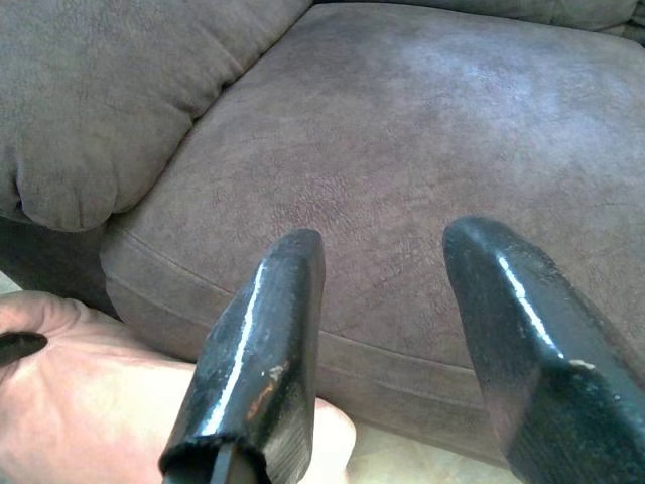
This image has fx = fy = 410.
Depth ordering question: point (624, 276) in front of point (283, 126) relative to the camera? Yes.
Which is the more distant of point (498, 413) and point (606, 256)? Point (606, 256).
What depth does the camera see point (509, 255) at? 72 mm.
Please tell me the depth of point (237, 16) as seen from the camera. 425 mm.
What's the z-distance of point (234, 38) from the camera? 417 mm.
